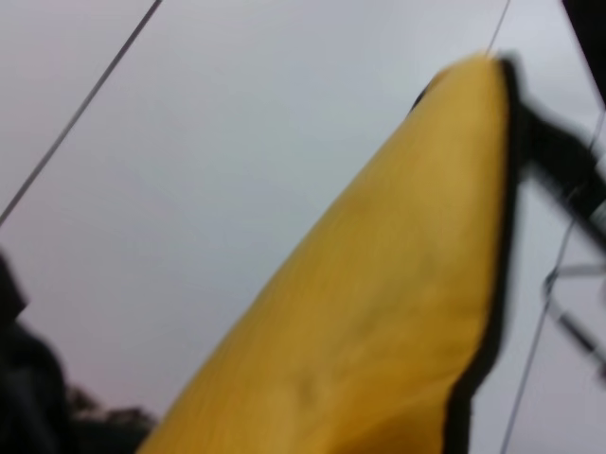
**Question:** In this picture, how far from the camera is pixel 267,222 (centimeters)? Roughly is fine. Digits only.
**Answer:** 56

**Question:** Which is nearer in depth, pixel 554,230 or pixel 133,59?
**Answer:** pixel 133,59

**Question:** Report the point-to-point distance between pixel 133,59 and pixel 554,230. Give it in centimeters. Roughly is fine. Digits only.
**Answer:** 82

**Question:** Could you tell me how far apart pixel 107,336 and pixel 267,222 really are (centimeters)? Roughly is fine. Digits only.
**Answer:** 19

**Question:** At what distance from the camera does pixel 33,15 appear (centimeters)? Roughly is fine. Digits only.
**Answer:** 42

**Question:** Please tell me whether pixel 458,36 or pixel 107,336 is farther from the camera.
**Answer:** pixel 458,36

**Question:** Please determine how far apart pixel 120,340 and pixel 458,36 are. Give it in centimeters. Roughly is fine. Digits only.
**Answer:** 59

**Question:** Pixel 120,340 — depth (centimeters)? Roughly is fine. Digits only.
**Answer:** 46

